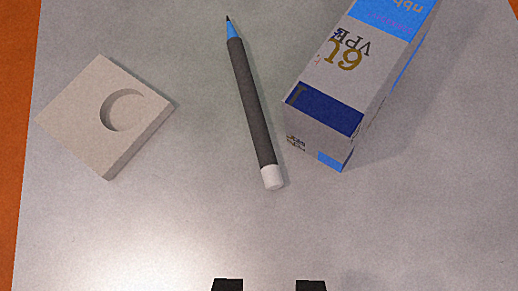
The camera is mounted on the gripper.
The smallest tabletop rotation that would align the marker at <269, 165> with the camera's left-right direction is 76 degrees.
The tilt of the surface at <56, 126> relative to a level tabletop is 0 degrees.
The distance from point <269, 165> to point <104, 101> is 13 centimeters.
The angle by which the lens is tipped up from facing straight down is 23 degrees.
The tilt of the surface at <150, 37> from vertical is 90 degrees.
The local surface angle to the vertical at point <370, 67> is 90 degrees.
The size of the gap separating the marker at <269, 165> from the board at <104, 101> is 5 centimeters.
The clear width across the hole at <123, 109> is 3 centimeters.
